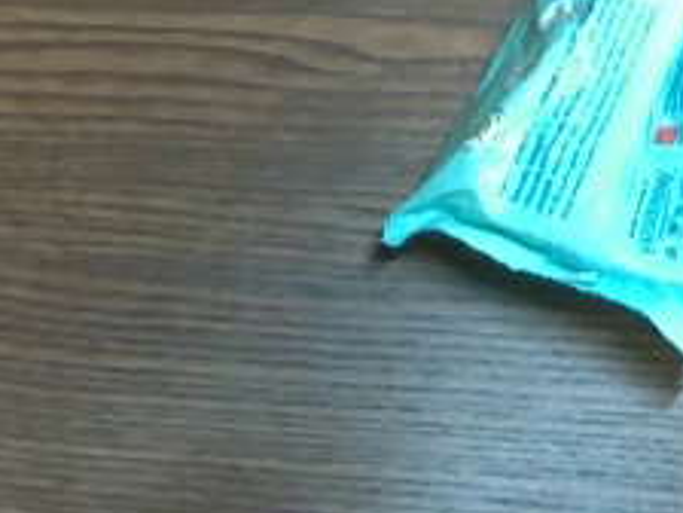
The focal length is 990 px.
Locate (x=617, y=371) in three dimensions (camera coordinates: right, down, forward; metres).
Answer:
(0.065, 0.027, 0.240)

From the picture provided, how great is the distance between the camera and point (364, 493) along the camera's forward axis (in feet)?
0.764

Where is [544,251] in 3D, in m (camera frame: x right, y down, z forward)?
(0.044, -0.001, 0.222)

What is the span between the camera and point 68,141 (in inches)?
10.19

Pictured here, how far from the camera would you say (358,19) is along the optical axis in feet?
0.878

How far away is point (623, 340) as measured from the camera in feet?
0.794

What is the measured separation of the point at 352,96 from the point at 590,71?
63mm

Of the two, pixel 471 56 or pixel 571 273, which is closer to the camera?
pixel 571 273

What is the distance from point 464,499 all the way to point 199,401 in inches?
2.59

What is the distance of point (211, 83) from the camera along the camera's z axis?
0.862ft

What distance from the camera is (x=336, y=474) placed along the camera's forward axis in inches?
9.23

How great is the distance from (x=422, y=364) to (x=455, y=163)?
0.161ft

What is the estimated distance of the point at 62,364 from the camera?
0.242 metres

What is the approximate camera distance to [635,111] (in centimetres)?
22.7

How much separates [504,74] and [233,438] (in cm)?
11.1

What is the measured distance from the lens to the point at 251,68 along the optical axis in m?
0.264

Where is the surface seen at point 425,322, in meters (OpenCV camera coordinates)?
(0.020, 0.016, 0.244)

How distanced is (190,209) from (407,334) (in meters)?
0.063

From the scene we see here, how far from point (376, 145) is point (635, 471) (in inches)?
3.93
